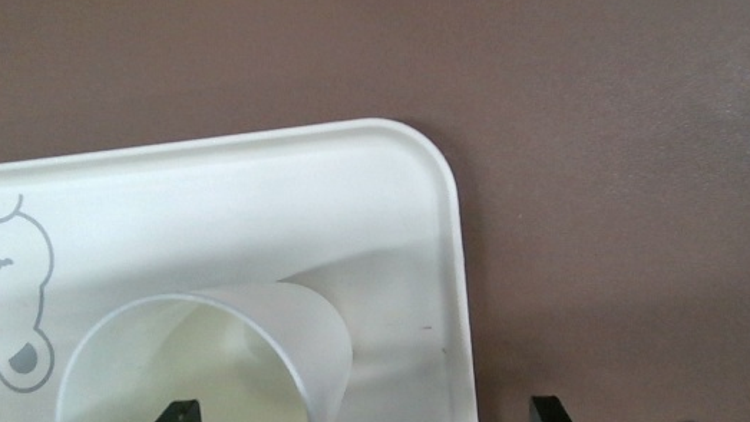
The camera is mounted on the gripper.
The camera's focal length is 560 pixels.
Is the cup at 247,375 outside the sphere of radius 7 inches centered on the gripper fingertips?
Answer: No.
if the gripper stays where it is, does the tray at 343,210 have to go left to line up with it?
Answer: No.
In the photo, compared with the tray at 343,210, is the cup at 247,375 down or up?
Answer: Down.
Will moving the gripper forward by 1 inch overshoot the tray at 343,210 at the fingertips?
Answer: No.
